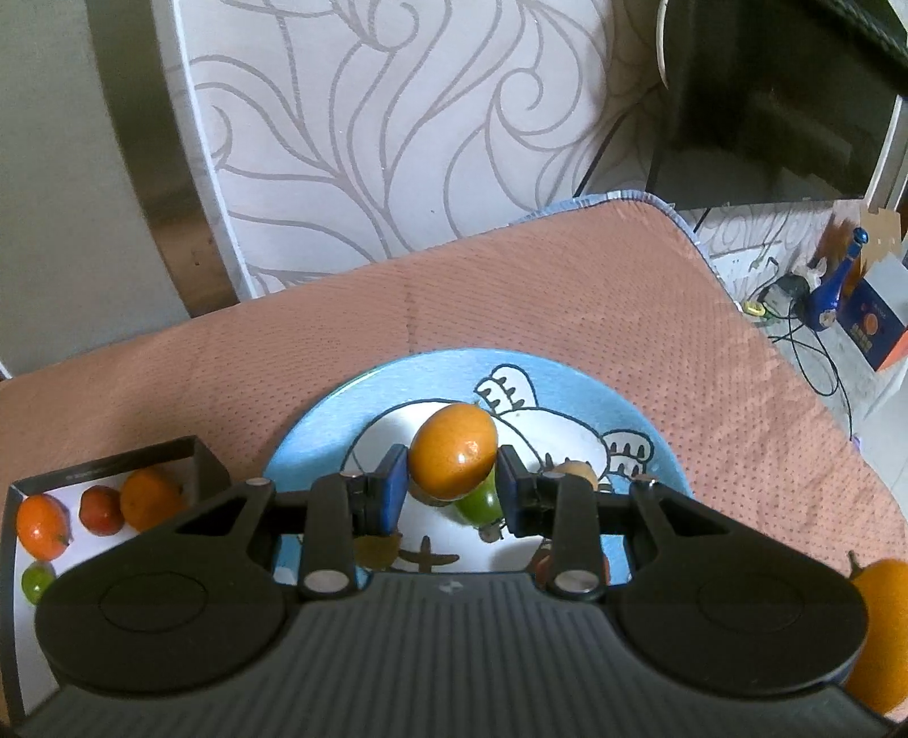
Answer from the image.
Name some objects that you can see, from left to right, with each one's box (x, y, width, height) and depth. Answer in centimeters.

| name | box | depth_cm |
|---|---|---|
| blue cartoon plate | [264, 349, 427, 234] | 22.8 |
| green fruit | [454, 467, 49, 60] | 18.3 |
| brown round fruit | [552, 460, 47, 32] | 19.3 |

